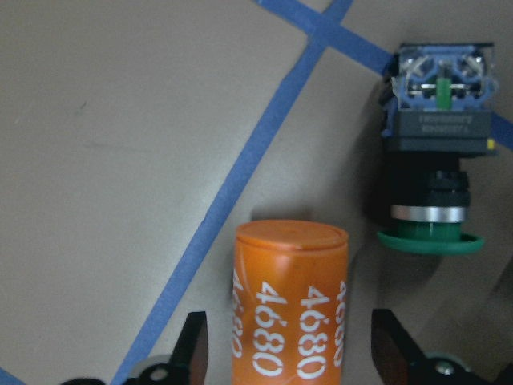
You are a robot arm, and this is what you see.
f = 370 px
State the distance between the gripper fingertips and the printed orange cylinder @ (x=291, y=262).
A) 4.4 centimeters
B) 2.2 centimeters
A) 4.4 centimeters
